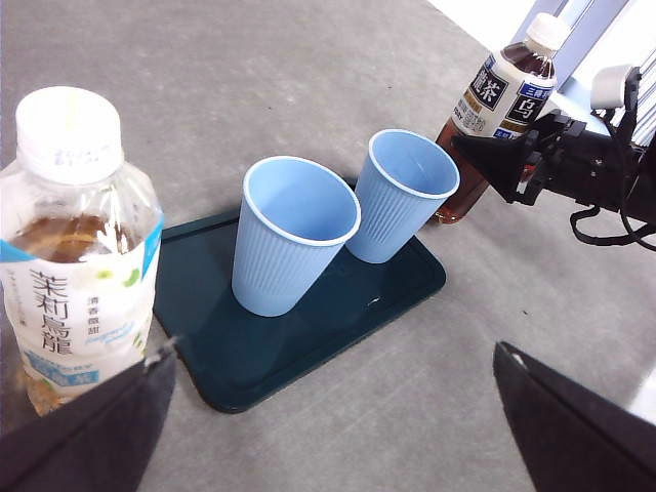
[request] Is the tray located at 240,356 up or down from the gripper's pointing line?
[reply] Move the gripper down.
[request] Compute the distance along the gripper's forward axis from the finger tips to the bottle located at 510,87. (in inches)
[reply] 12.1 inches or so.
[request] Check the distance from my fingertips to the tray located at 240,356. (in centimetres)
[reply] Something like 23.7 centimetres.
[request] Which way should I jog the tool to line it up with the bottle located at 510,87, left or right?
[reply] Right, I think.
